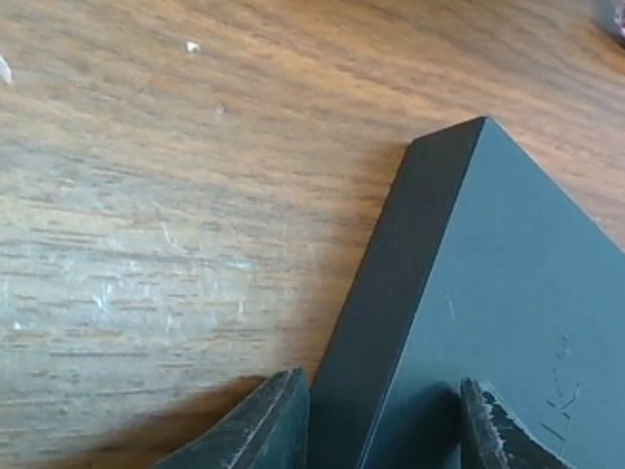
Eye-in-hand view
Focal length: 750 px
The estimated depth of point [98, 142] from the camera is 14.0 centimetres.
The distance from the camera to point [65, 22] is 14.0 centimetres.
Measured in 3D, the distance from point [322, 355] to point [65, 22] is 8.0 centimetres.
